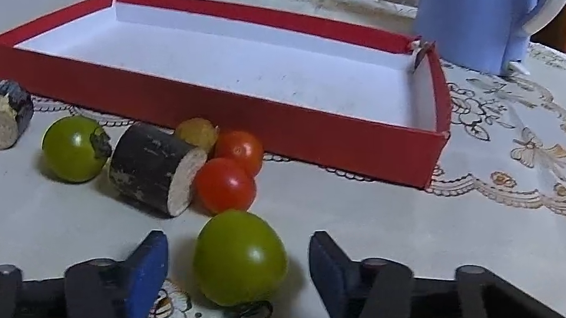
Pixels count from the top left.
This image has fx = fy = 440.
Would placing the blue kettle require less free space than placing the green tomato near <241, 262>? no
If paint floods the photo upward from the bottom, does the blue kettle stay clear of it longer than the green fruit near <74, 145>? yes
If you subtract the horizontal image position of the green fruit near <74, 145> from that of the blue kettle, measured from the left edge, is the result positive? yes
Which word should go in the gap of 'in real life, the green tomato near <241, 262> is ___ than the blue kettle', smaller or bigger? smaller
If the blue kettle were shoved to the right across the picture, would it head toward the edge or the middle? the edge
Which side edge of the image is the green fruit near <74, 145> not nearer to than the green tomato near <241, 262>, right or left? right
